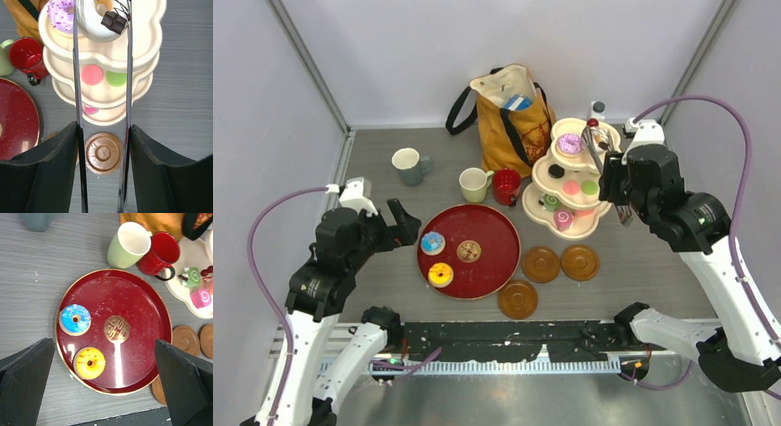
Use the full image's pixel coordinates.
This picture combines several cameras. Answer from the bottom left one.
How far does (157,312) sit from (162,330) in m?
0.054

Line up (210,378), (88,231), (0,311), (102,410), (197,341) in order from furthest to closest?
(197,341) > (88,231) > (102,410) > (0,311) > (210,378)

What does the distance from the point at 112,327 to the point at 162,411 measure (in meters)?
0.252

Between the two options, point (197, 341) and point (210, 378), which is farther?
point (197, 341)

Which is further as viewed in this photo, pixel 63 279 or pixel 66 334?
pixel 63 279

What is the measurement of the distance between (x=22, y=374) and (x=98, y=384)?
0.326 m

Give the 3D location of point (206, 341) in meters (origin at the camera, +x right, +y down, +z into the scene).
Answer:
(0.302, 0.067, 0.525)

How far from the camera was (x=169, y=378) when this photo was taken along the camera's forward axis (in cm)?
11.5

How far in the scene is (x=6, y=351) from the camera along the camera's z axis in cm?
34.9

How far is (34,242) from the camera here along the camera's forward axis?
40.9 cm

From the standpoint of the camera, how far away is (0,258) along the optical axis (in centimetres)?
37.7

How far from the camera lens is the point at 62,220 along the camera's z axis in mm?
445

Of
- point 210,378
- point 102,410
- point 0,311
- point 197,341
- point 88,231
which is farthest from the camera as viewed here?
point 197,341

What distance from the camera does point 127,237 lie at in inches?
16.24

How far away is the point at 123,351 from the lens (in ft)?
1.415

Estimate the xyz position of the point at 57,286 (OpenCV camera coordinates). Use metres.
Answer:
(-0.115, -0.077, 0.409)

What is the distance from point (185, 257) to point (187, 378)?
1.870 ft

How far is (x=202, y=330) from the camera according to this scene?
1.727 feet

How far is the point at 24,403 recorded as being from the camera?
3.77 inches

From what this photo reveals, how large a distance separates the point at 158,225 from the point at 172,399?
47.5 cm

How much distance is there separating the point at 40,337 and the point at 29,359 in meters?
0.291

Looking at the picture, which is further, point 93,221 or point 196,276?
point 196,276

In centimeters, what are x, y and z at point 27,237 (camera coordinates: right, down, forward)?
(-18.4, -19.3, 40.6)
